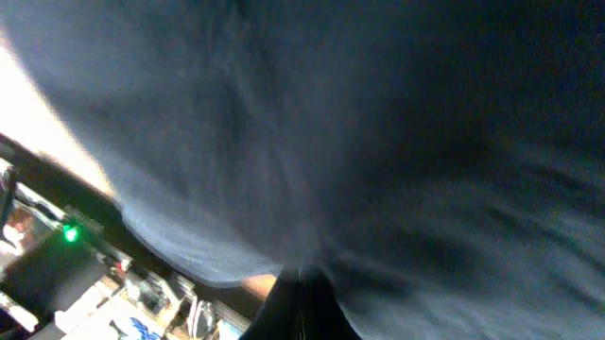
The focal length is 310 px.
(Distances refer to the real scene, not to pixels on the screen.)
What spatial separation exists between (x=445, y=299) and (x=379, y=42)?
0.278ft

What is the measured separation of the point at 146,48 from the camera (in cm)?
9.1

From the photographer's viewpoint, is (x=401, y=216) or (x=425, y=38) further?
(x=401, y=216)

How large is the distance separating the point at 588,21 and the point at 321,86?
0.052 m

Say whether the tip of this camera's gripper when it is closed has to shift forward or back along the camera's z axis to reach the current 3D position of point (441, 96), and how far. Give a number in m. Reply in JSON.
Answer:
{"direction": "back", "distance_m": 0.024}

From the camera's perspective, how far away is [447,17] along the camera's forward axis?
2.43 inches

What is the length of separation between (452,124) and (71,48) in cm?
11.6

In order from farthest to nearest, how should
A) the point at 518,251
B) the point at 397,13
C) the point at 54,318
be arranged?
the point at 54,318, the point at 518,251, the point at 397,13

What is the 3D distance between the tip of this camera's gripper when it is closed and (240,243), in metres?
0.025

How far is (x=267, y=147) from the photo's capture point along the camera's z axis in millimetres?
94

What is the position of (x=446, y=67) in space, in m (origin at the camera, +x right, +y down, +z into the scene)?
(0.032, -0.022, 0.067)

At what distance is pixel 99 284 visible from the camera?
28.8 cm

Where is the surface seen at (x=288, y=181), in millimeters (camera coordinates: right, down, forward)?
(-3, 4, 96)

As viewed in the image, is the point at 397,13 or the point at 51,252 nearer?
the point at 397,13

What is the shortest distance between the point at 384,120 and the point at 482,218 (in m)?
0.040

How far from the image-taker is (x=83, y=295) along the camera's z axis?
0.271 meters

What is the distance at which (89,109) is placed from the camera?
102 mm

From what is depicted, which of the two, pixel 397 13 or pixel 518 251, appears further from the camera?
pixel 518 251

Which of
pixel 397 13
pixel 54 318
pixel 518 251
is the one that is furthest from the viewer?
pixel 54 318

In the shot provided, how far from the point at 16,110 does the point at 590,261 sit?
34.9 cm

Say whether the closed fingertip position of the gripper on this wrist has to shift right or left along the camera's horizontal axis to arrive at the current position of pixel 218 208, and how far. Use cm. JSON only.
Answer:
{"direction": "left", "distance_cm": 2.8}

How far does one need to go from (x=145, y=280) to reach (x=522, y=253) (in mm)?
274

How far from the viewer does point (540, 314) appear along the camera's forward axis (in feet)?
0.302

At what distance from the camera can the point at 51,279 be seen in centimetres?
24.9

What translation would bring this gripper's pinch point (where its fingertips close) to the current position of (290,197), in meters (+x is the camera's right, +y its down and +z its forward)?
(-0.003, -0.026, 0.003)

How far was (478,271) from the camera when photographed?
9.3 cm

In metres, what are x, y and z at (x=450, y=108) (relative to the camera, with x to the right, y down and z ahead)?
(0.035, -0.014, 0.072)
